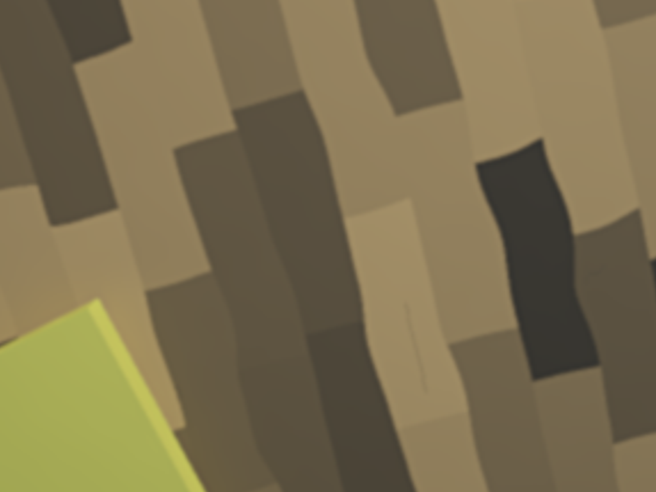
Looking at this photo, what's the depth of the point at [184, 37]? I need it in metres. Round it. Roughly 0.20 metres.
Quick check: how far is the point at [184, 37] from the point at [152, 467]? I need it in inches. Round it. Roughly 3 inches.
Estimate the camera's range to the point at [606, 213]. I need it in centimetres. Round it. Roughly 20 centimetres.
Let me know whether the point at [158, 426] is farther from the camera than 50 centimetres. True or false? False.
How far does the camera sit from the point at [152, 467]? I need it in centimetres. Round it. Roughly 20 centimetres.
